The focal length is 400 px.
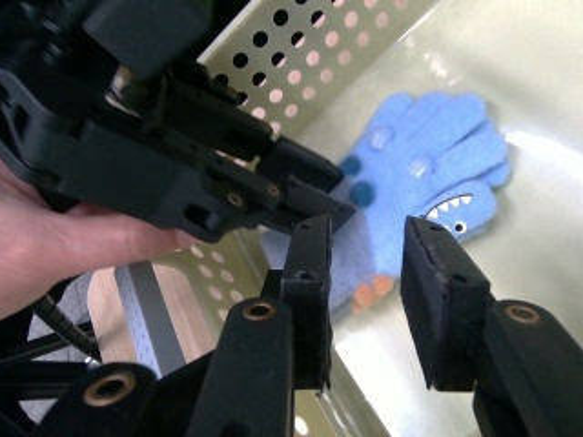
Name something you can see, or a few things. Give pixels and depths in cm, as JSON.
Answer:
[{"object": "glove", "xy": [416, 195], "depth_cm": 18.4}]

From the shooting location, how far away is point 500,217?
0.588 feet

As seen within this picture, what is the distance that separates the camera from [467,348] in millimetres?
72

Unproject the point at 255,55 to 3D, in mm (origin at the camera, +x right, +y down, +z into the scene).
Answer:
(-19, -88, 216)

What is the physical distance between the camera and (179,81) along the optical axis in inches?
6.74

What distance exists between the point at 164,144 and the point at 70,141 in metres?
0.027

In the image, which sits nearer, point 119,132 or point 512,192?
point 119,132

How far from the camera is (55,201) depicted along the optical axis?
155mm

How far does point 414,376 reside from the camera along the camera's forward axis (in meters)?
0.178

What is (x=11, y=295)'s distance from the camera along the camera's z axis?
0.501ft

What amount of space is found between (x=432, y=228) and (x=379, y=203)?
0.322 feet

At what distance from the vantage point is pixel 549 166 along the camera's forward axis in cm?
17.3

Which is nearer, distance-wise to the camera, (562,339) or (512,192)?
(562,339)

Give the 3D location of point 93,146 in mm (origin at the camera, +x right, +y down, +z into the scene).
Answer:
(-58, -21, 122)

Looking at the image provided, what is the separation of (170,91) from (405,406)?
0.562 ft

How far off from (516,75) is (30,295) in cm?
24.1

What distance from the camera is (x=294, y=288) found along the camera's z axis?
0.072 m

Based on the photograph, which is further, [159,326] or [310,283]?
[159,326]
